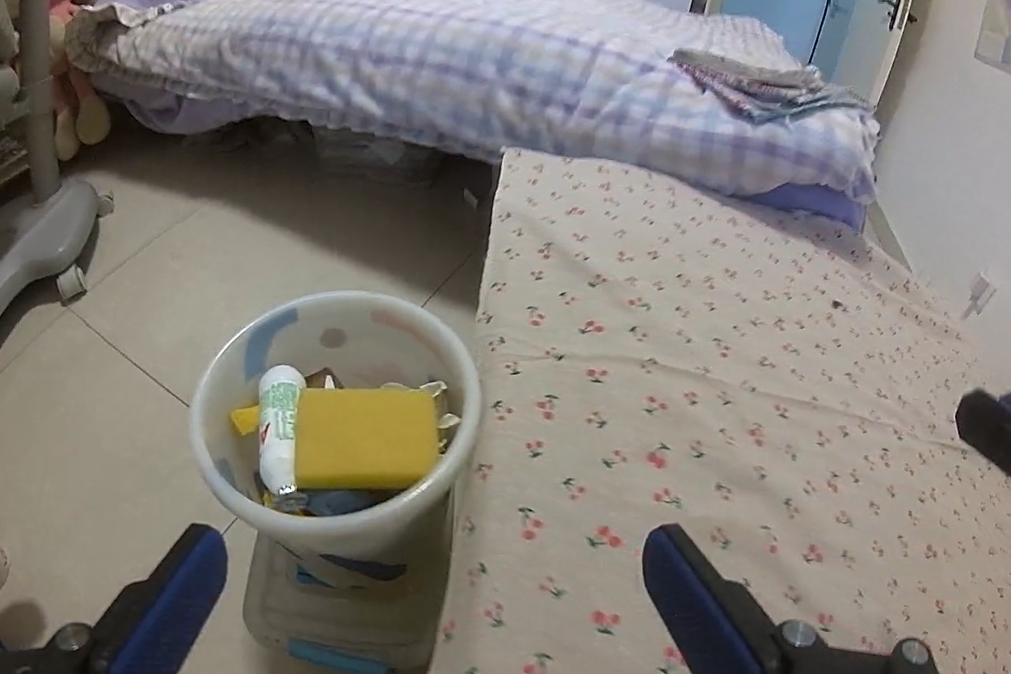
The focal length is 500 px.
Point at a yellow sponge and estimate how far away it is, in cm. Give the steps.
Location: (356, 438)
Endpoints: (295, 438), (437, 440)
Size in the image = √((437 - 295)² + (440 - 438)²) = 142 px
Physical size ≈ 8.4 cm
Depth = focal length × physical size / size in the image = 500 × 8.4 / 142 = 29.6 cm
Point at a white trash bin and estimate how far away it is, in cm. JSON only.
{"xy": [374, 339], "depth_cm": 38.1}
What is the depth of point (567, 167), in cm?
49.0
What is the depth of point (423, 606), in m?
0.397
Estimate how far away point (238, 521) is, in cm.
55.7
